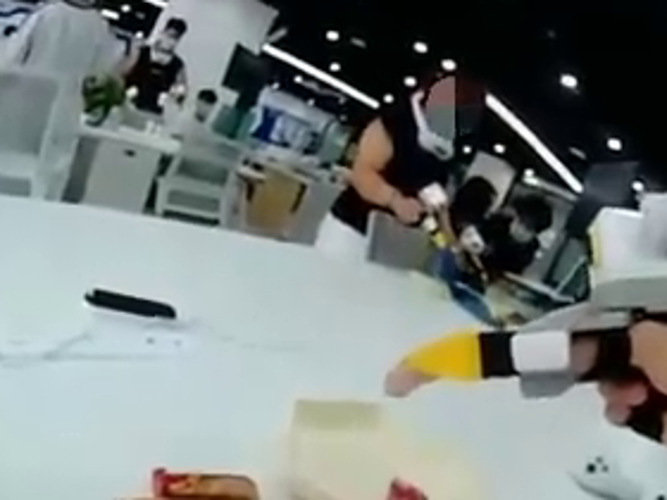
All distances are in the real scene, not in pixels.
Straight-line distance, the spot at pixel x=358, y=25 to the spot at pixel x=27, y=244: 528 cm.
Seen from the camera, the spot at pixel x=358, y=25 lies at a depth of 526 cm.
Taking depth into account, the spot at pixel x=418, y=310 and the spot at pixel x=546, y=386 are 94 cm apart.
